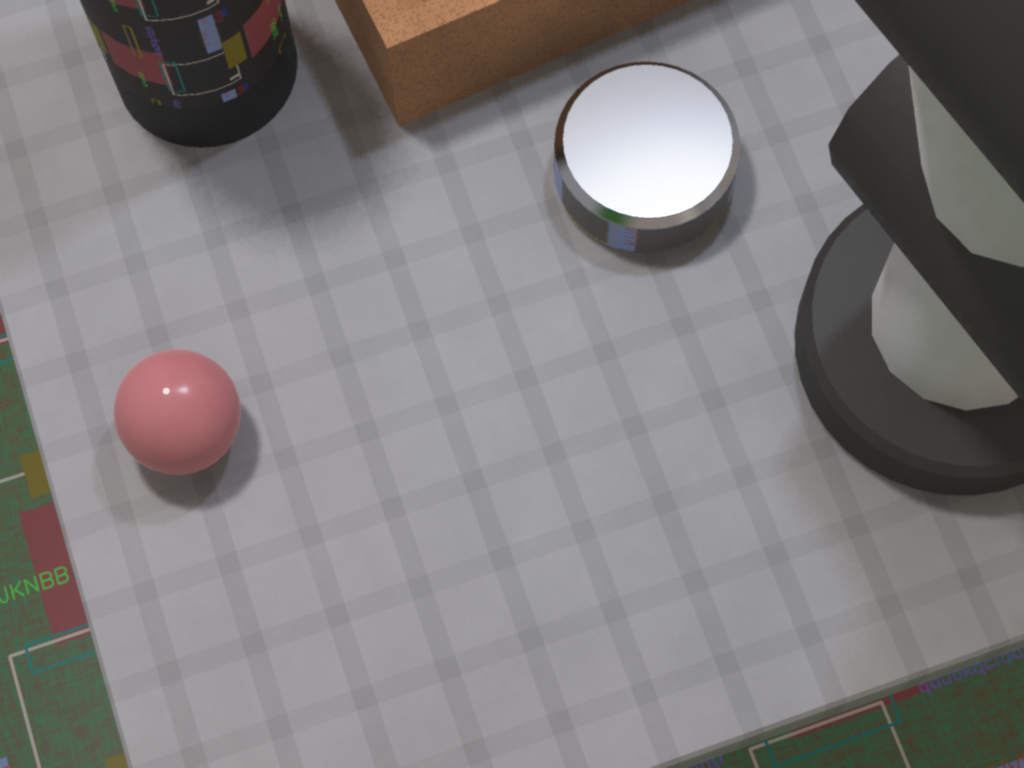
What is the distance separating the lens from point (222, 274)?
2.996ft

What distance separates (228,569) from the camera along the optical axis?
866 mm

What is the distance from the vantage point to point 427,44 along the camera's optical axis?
880 millimetres

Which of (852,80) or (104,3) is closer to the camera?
(104,3)

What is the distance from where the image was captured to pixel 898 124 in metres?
0.709

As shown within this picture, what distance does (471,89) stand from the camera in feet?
3.076

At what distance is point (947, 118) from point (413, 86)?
1.258 feet

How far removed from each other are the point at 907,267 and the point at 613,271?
0.169m

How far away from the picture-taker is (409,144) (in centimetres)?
93.4

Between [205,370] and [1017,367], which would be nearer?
[1017,367]

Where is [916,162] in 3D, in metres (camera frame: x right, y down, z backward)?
(0.145, -0.080, -0.707)

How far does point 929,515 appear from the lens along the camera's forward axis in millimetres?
870

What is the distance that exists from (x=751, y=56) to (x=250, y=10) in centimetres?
24.8

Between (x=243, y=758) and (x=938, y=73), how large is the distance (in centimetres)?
48.4

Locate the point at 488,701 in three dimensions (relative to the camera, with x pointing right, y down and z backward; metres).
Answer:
(-0.010, 0.136, -0.845)

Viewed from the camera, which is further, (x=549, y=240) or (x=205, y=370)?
(x=549, y=240)

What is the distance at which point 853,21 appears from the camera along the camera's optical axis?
0.953 meters
